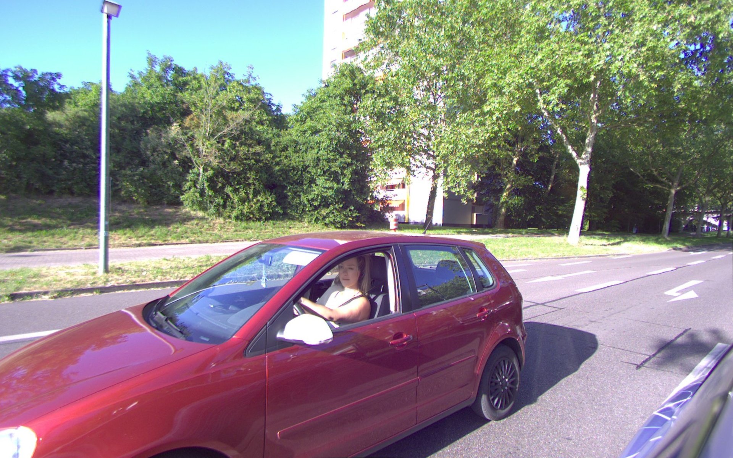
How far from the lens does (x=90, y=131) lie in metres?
18.4

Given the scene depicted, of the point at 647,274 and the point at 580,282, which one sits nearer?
the point at 580,282

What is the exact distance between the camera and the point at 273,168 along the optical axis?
71.8 ft

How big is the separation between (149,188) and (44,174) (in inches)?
168

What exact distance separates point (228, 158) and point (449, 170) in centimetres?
1233

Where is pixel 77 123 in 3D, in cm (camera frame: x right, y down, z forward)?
(-1477, -508, 1970)

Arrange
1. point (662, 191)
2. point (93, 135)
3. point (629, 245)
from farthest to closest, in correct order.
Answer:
1. point (662, 191)
2. point (629, 245)
3. point (93, 135)

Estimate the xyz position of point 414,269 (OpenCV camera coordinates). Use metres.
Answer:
(0.60, 0.48, 4.28)

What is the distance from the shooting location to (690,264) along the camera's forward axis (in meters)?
15.4

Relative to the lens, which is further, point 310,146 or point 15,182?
point 310,146

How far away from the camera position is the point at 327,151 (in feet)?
74.8

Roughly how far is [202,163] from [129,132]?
4569 millimetres

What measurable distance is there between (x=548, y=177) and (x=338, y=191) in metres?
29.8

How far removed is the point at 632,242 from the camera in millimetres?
26386

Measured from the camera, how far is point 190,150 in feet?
67.4

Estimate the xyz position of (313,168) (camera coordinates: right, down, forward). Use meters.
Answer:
(-2.85, -3.17, 22.40)

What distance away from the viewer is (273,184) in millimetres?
25538

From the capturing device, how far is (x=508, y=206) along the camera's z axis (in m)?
38.6

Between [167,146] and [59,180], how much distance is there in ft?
16.1

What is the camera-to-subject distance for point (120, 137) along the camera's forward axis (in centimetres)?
1975

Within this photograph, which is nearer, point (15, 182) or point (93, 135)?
point (15, 182)

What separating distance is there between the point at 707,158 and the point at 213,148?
41.8 m

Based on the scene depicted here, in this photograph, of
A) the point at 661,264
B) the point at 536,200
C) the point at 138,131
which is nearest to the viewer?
the point at 661,264
